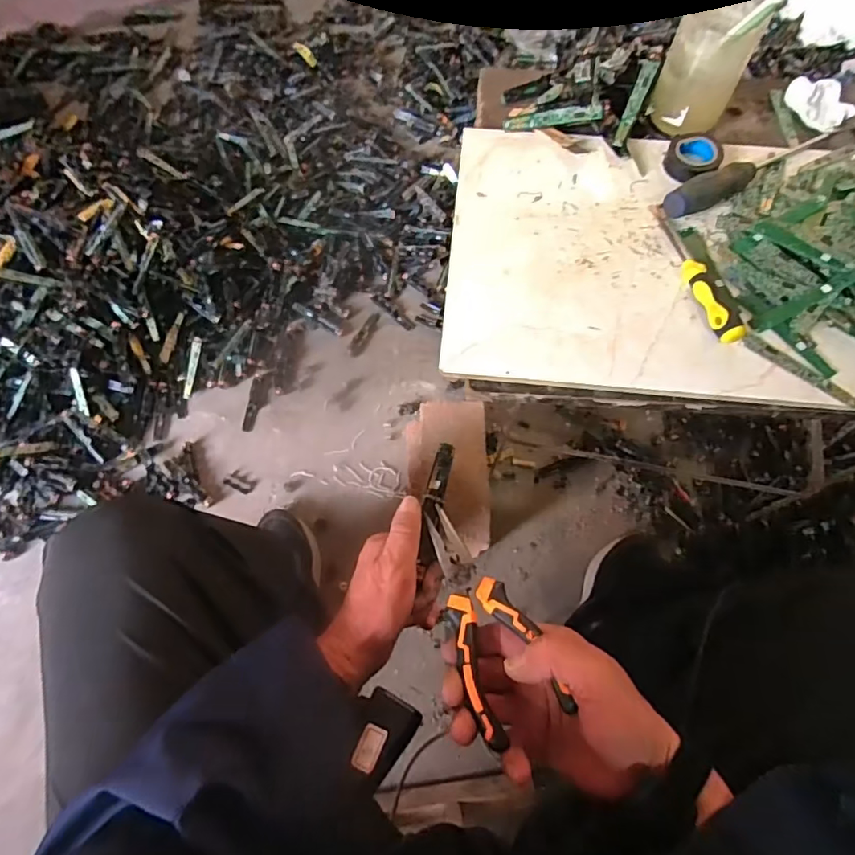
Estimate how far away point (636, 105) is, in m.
0.535
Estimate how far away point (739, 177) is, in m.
0.494
